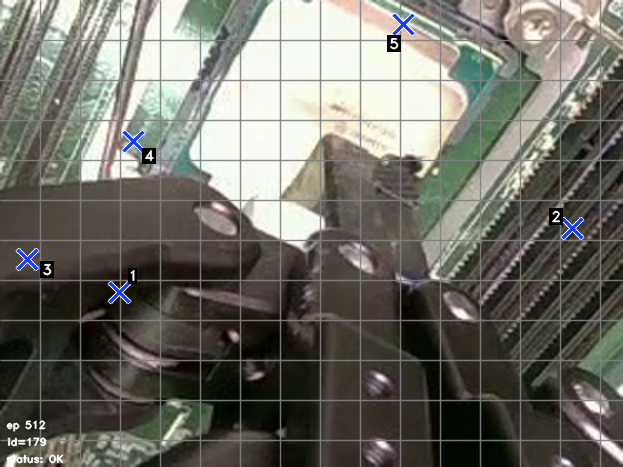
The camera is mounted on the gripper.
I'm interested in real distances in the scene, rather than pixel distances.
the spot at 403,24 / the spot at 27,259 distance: 10 centimetres.
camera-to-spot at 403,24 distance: 17 centimetres.
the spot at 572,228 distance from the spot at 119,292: 12 centimetres.
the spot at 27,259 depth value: 9 centimetres.
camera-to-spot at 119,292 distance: 10 centimetres.
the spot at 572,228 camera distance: 20 centimetres.
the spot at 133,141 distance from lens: 18 centimetres.
